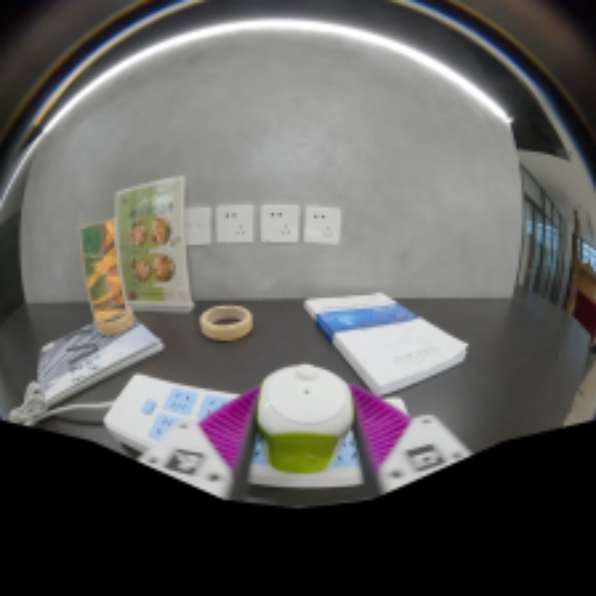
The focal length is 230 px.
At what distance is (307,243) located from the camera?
1.780 ft

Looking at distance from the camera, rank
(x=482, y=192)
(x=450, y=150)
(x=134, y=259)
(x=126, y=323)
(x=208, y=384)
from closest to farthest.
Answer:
(x=208, y=384) < (x=126, y=323) < (x=134, y=259) < (x=450, y=150) < (x=482, y=192)

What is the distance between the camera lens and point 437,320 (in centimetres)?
50.0

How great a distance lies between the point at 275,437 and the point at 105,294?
428 millimetres

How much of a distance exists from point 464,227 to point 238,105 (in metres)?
0.744

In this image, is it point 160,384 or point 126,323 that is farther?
point 126,323

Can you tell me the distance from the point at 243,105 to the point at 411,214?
0.520 m

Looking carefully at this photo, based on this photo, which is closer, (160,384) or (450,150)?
(160,384)

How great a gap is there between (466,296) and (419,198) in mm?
407

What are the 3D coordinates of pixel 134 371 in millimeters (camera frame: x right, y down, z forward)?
(-259, 117, 285)

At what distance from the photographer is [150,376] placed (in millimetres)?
283

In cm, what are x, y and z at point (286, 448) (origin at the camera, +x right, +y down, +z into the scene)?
(-0.8, 9.2, 12.0)

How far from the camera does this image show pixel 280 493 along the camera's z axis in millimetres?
151

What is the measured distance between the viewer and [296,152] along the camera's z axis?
1.527ft

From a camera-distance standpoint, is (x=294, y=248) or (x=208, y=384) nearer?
(x=208, y=384)

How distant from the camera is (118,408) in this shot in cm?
17.0

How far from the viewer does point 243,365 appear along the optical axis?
0.335 meters

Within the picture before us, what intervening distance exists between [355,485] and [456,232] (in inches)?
28.35

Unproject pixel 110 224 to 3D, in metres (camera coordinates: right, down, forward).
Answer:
(-0.358, -0.138, 0.314)

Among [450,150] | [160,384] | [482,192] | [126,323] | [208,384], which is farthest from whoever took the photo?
[482,192]

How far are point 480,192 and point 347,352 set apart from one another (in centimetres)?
73.4

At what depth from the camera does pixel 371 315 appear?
0.467 m

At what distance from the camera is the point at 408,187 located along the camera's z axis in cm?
52.1
